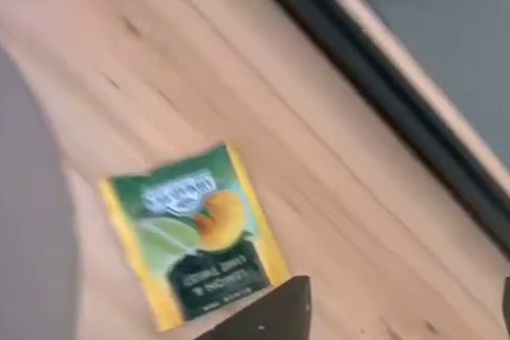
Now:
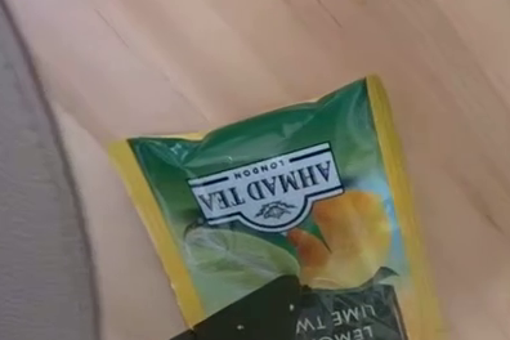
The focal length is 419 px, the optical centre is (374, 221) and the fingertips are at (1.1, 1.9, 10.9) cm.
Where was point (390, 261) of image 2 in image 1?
[247, 227]
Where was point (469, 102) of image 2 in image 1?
[272, 150]
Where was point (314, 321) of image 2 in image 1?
[211, 270]
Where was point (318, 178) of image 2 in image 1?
[206, 185]
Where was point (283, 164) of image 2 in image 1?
[188, 180]
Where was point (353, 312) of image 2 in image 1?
[232, 261]
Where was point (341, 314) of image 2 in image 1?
[226, 264]
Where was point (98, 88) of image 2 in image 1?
[89, 155]
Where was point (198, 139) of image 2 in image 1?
[144, 174]
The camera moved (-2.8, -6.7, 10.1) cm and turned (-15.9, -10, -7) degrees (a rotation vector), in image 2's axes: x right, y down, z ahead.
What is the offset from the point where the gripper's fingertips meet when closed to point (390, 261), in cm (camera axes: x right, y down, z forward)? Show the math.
In image 1: (247, 227)
Lens distortion: small
With the camera's turn undone = (247, 227) rotated by (15.9, 10, 7) degrees = (328, 99)
Shift in y = 99 - 261 = -162 px
Pixels from centre = 99 - 221 = -122 px
Depth = (focal length * move down - pixels from centre * move ahead) / shift = (419 * (-6.7) - (-122) * 10.1) / (-162) = (-2807.3 - (-1232.2)) / (-162) = -1575.1 / (-162) = 9.7 cm
Right of the camera = (x - centre x) * depth / focal length = (390 - 374) * 9.7 / 419 = 0.4 cm
Down from the camera = (y - centre y) * depth / focal length = (261 - 221) * 9.7 / 419 = 0.9 cm
Offset = (right, down, depth) - fingertips = (0.4, 0.9, 9.7) - (1.1, 1.9, 10.9) = (-0.7, -1.0, -1.2) cm
Would the fingertips close on that exact spot? maybe
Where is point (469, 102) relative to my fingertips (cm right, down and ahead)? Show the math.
In image 1: (272, 150)
Lens distortion: small
With the camera's turn undone = (272, 150) rotated by (15.9, 10, 7) degrees = (359, 16)
Shift in x = 359 - 469 = -110 px
Pixels from centre = 359 - 374 = -15 px
Depth = (focal length * move right - pixels from centre * move ahead) / shift = (419 * (-2.8) - (-15) * 10.1) / (-110) = (-1173.2 - (-151.5)) / (-110) = -1021.7 / (-110) = 9.3 cm
Right of the camera = (x - centre x) * depth / focal length = (469 - 374) * 9.3 / 419 = 2.1 cm
Down from the camera = (y - centre y) * depth / focal length = (102 - 221) * 9.3 / 419 = -2.6 cm
Offset = (right, down, depth) - fingertips = (2.1, -2.6, 9.3) - (1.1, 1.9, 10.9) = (1.0, -4.5, -1.6) cm
Would the fingertips close on that exact spot? no
